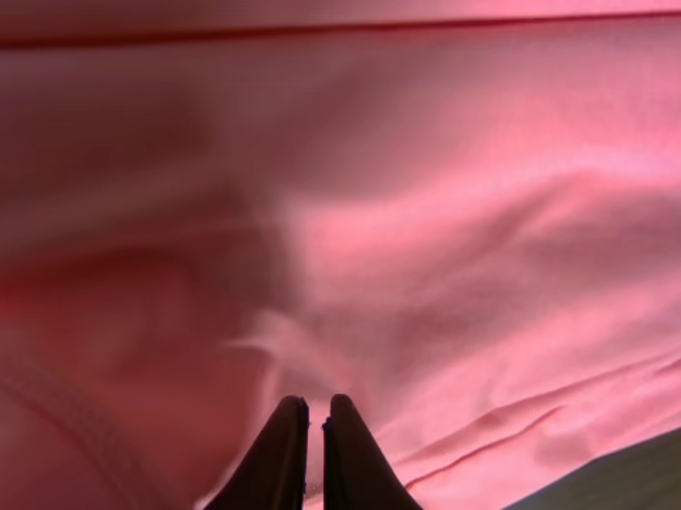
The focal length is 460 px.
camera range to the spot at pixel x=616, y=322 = 127 millimetres
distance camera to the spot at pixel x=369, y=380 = 117 millimetres
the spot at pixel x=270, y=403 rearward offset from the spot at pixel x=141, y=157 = 26 millimetres
